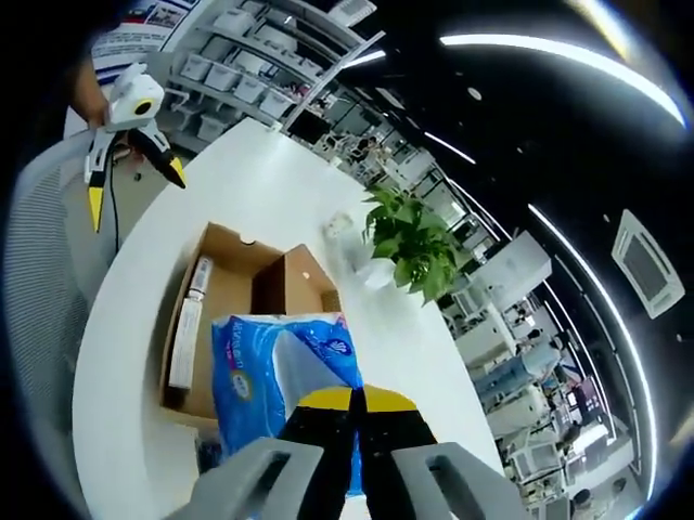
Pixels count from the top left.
Compare the depth of the box near x=233, y=293 and the package near x=284, y=374; which is closer to the camera?
Answer: The package.
Compare the depth of the surface at x=206, y=354 and the surface at x=441, y=432; which is closer to the camera?
Answer: The surface at x=206, y=354.
Compare the depth of the surface at x=247, y=210 and the surface at x=384, y=113; which is closer to the camera?
Answer: The surface at x=247, y=210.
Compare the depth of the surface at x=330, y=199 and the surface at x=452, y=143; which is closer to the camera?
Answer: The surface at x=330, y=199.
Camera distance of the surface at x=210, y=217, in inches?
Answer: 17 inches.
